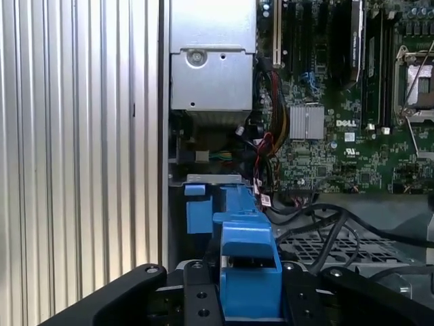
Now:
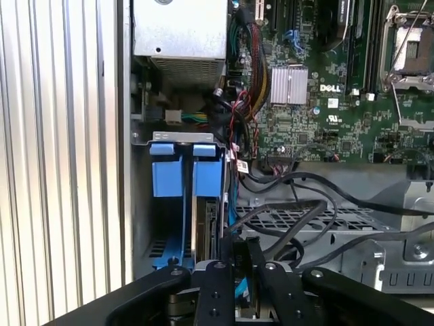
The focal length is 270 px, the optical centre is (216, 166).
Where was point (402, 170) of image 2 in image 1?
[423, 200]
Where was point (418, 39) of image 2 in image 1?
[429, 75]
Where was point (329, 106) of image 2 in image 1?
[346, 140]
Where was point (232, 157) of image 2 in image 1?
[256, 192]
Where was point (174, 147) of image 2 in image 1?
[205, 188]
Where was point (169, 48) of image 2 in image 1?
[202, 102]
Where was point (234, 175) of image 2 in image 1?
[259, 209]
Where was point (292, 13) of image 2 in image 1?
[307, 57]
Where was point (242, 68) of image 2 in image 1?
[262, 107]
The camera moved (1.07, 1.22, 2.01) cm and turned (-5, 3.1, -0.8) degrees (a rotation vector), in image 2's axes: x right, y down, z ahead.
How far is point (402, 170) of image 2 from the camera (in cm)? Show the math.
Match in image 1: (423, 200)
Lens distortion: small
Without the rotation = (423, 200) rotated by (5, -3.1, 0.8) degrees = (399, 178)
Disparity in y = 178 - 170 = 8 px, too small to triangulate
Depth by eye ≈ 36.3 cm
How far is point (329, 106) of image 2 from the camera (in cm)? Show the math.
Match in image 1: (346, 140)
Lens distortion: small
Without the rotation = (346, 140) rotated by (5, -3.1, 0.8) degrees = (330, 119)
Disparity in y = 119 - 106 = 13 px
Pixels from centre = 119 - 166 = -47 px
Depth = (focal length * move down - pixels from centre * move ahead) / disparity = (270 * 1.22 - (-47) * 2.01) / 13 = (329.4 - (-94.47)) / 13 = 423.87 / 13 = 32.6 cm
